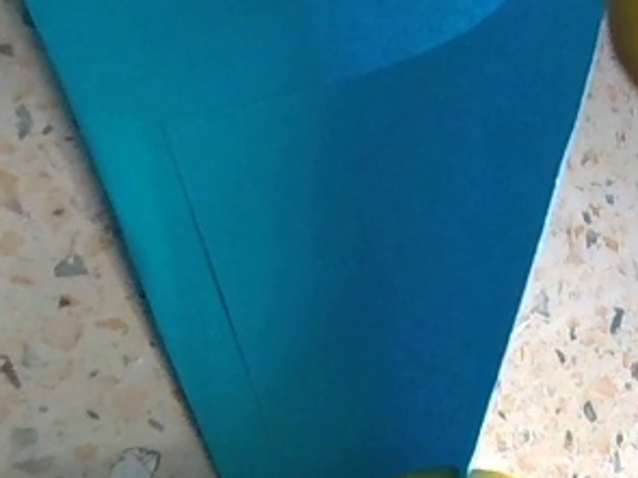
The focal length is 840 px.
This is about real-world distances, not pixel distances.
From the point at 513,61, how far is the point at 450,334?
4.2 cm

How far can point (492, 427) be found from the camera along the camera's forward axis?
115mm

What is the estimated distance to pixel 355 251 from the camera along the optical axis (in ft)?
0.327

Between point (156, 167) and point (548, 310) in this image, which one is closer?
point (156, 167)

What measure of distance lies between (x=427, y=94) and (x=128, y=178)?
0.040 meters

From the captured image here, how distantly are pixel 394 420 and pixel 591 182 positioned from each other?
0.213 feet

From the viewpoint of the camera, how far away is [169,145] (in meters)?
0.092

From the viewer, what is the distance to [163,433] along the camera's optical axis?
0.088m

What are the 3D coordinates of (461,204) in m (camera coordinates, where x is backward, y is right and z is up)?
(-0.108, 0.019, 0.005)

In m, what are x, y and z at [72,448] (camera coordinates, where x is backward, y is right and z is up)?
(-0.083, -0.022, -0.019)

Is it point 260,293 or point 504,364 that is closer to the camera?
point 260,293

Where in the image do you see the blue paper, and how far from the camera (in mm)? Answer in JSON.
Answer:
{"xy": [336, 126], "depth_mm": 101}

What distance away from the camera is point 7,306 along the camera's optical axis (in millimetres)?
82

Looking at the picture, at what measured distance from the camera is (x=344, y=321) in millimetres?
98

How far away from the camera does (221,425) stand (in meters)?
0.090

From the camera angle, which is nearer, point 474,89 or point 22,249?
point 22,249

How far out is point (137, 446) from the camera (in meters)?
0.087
